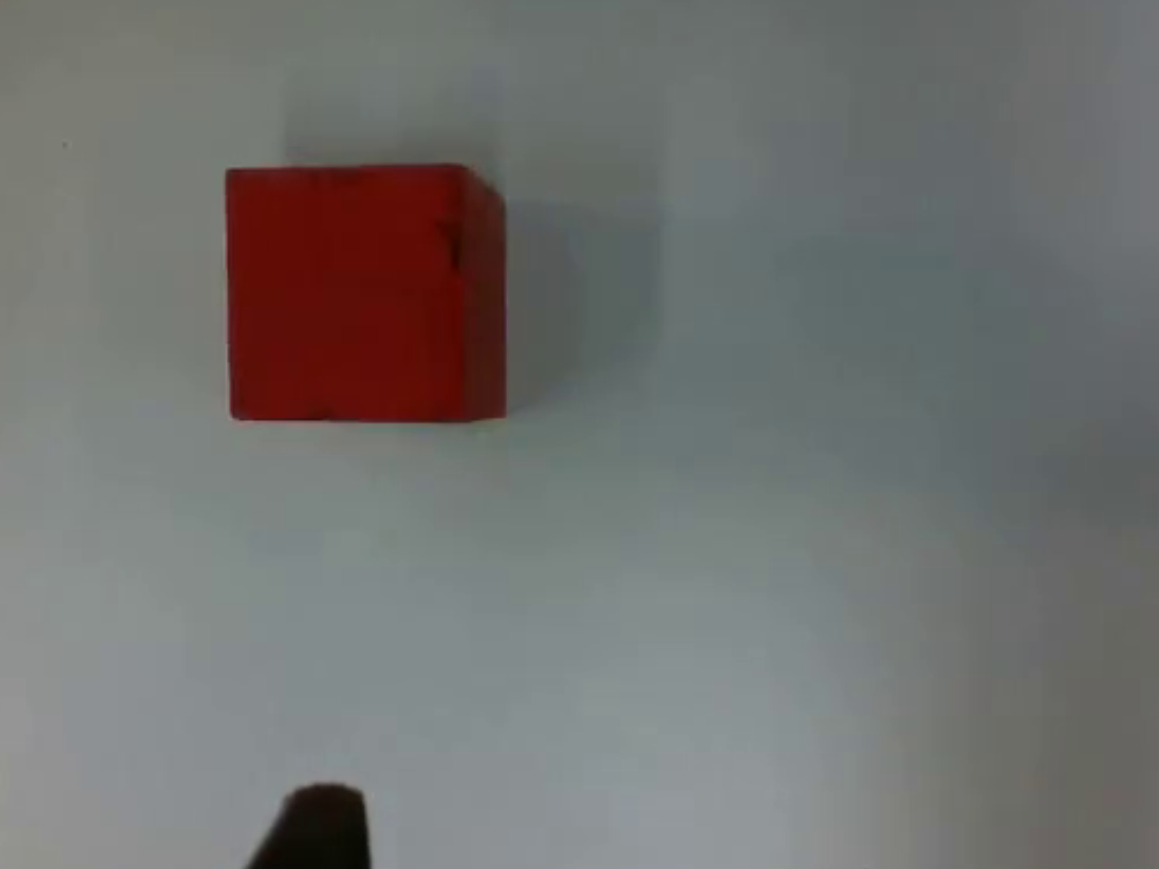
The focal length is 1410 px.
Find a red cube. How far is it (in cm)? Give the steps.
Position in the image: (365, 286)
Edges: (364, 167), (368, 422)
Span in pixels = sqrt((368 - 364)^2 + (422 - 167)^2) = 255 px
True span ≈ 4.9 cm
Distance = focal length * true span / span in pixels = 1410 * 4.9 / 255 = 27.1 cm
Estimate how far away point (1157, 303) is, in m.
0.289
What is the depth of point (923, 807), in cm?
30.4
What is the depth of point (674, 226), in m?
0.309
